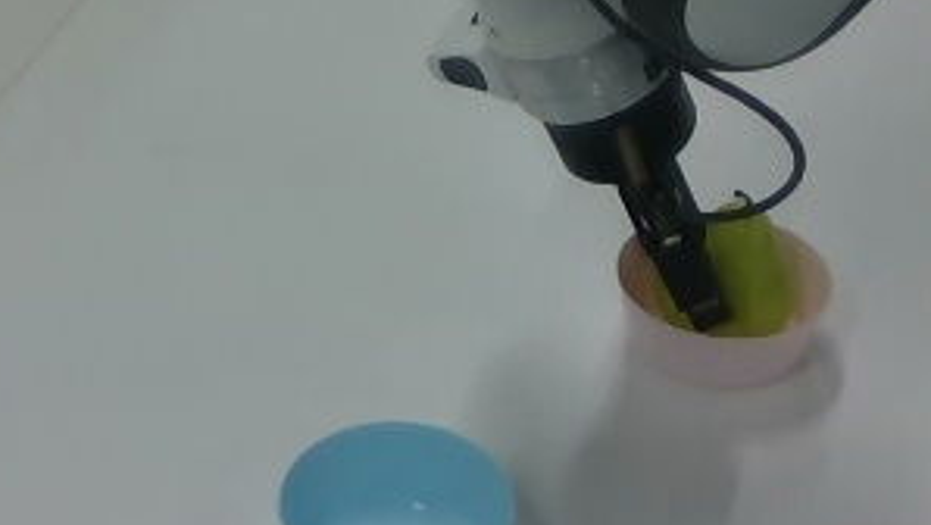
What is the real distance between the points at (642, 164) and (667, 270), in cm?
5.7
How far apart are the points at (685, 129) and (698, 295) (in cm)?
9.2
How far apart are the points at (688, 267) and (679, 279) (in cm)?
0.8
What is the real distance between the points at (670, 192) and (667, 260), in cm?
3.7
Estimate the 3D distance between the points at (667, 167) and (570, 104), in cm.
7.5
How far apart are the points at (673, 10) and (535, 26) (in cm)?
11.5
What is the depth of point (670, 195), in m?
0.980
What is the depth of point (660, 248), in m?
0.968
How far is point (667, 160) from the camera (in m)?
0.969
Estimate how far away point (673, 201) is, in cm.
98.1
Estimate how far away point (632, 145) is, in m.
0.957
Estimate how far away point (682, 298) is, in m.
0.994
